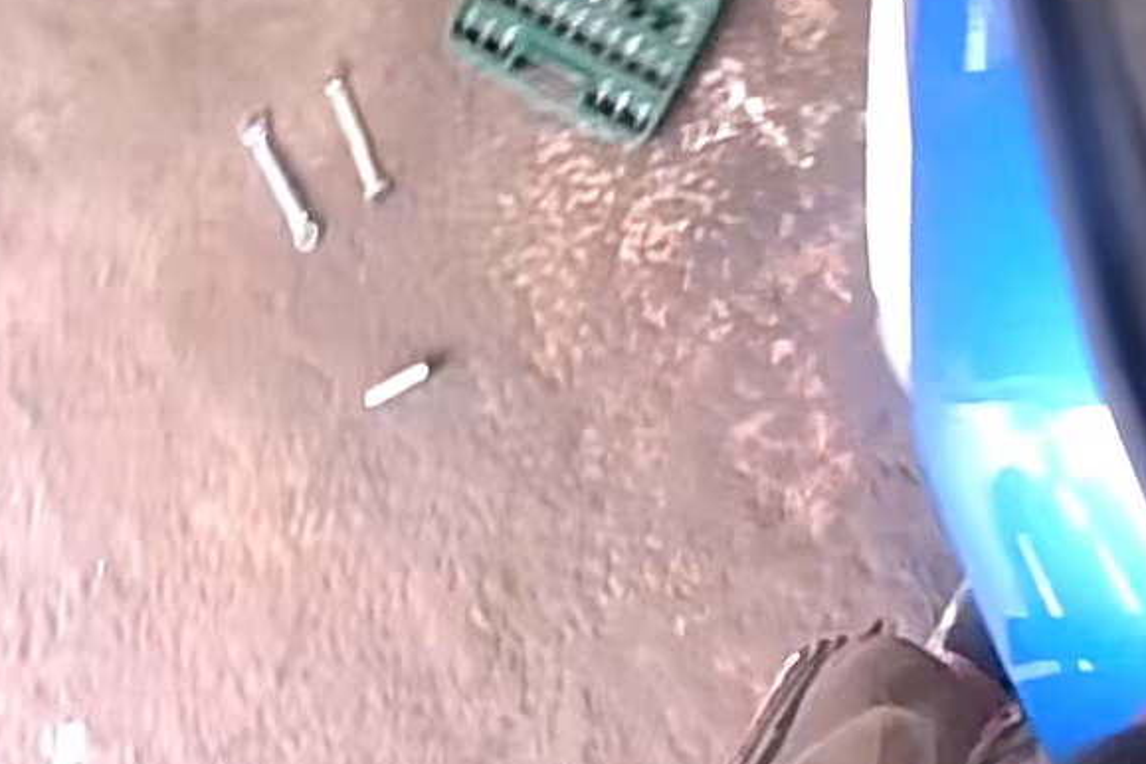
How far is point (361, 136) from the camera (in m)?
1.462
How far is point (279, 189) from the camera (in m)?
1.480
